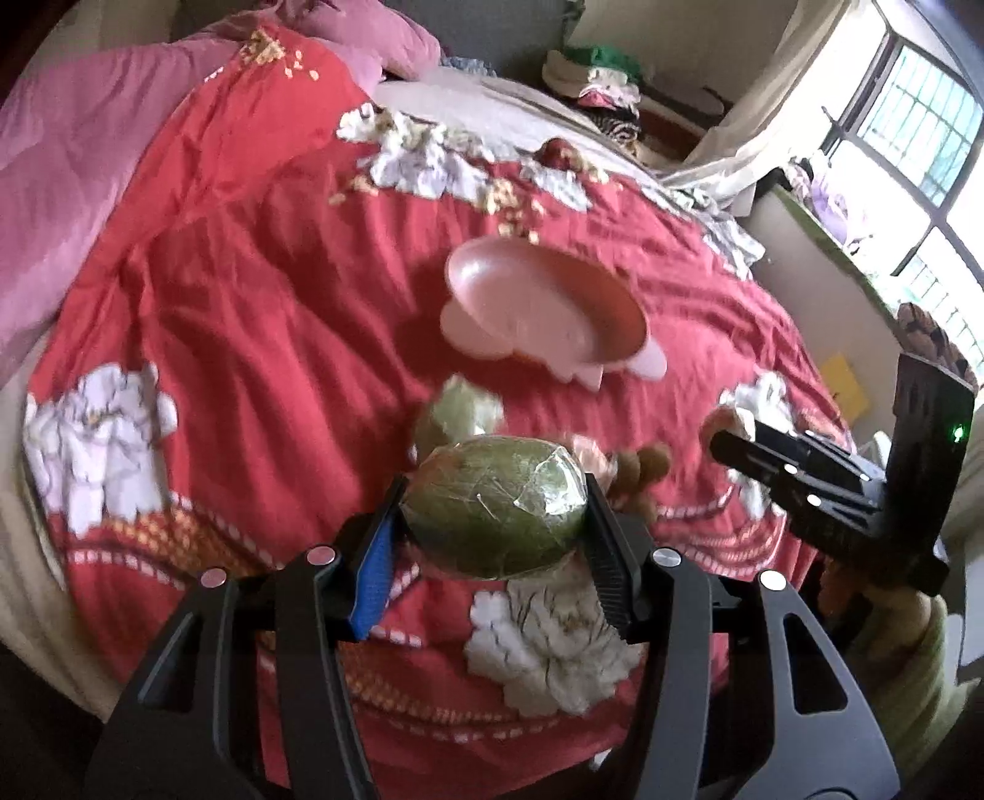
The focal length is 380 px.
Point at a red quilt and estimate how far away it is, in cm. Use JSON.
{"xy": [230, 384], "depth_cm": 15.2}
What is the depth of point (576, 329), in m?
0.28
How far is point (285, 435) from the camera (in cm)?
15.3
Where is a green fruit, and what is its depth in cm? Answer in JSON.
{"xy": [493, 506], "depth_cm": 9.1}
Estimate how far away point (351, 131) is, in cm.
38.3
